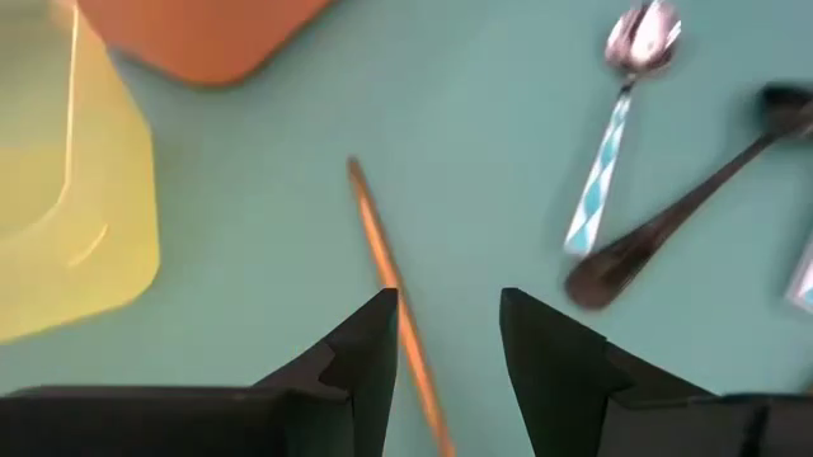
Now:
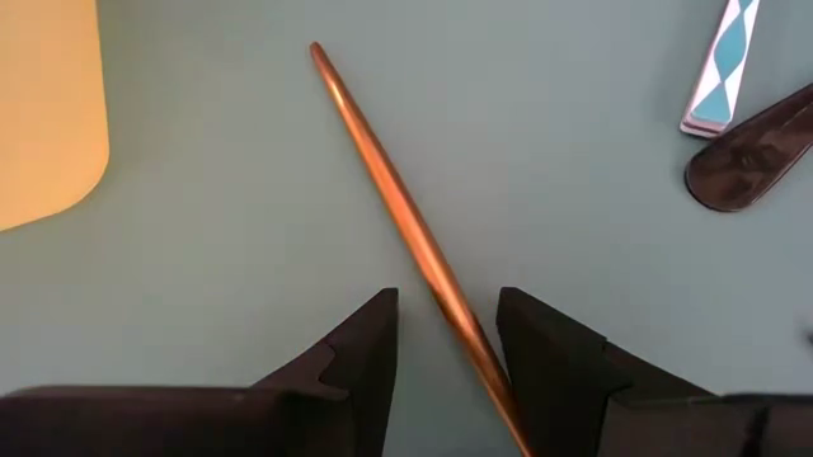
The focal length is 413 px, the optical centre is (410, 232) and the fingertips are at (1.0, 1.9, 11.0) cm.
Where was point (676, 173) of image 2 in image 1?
[557, 285]
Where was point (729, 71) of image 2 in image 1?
[590, 216]
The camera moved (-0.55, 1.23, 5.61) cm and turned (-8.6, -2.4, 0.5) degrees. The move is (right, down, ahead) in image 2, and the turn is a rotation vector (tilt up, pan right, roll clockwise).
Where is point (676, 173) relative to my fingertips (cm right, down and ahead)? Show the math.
Match in image 1: (557, 285)
Lens distortion: small
With the camera's turn undone = (557, 285) rotated by (8.6, 2.4, -0.5) degrees = (576, 222)
Shift in x = 576 - 676 = -100 px
Pixels from centre = 576 - 410 = 166 px
Depth = (focal length * move right - pixels from centre * move ahead) / shift = (413 * (-0.55) - 166 * 5.61) / (-100) = (-227.15 - 931.26) / (-100) = -1158.41 / (-100) = 11.6 cm
Right of the camera = (x - centre x) * depth / focal length = (676 - 410) * 11.6 / 413 = 7.5 cm
Down from the camera = (y - centre y) * depth / focal length = (173 - 232) * 11.6 / 413 = -1.7 cm
From the fingertips = (right, down, depth) - fingertips = (7.5, -1.7, 11.6) - (1.0, 1.9, 11.0) = (6.5, -3.6, 0.6) cm
Would the fingertips close on that exact spot? no
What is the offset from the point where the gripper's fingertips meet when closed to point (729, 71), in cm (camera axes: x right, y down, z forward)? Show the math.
Match in image 1: (590, 216)
Lens distortion: small
With the camera's turn undone = (590, 216) rotated by (8.6, 2.4, -0.5) degrees = (614, 150)
Shift in x = 614 - 729 = -115 px
Pixels from centre = 614 - 410 = 204 px
Depth = (focal length * move right - pixels from centre * move ahead) / shift = (413 * (-0.55) - 204 * 5.61) / (-115) = (-227.15 - 1144.44) / (-115) = -1371.59 / (-115) = 11.9 cm
Right of the camera = (x - centre x) * depth / focal length = (729 - 410) * 11.9 / 413 = 9.2 cm
Down from the camera = (y - centre y) * depth / focal length = (71 - 232) * 11.9 / 413 = -4.6 cm
From the fingertips = (right, down, depth) - fingertips = (9.2, -4.6, 11.9) - (1.0, 1.9, 11.0) = (8.2, -6.5, 0.9) cm
Would the fingertips close on that exact spot? no
